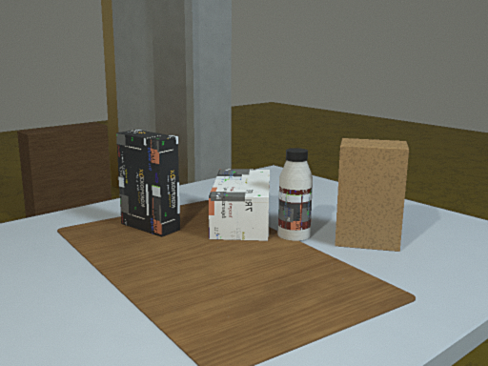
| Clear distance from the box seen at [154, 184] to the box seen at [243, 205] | 4.6 cm |
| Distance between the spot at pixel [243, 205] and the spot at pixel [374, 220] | 17.5 cm |
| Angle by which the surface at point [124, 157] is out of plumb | 0° |
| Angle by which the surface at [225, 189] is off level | 0° |
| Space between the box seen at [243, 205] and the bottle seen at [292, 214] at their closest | 1.4 cm |
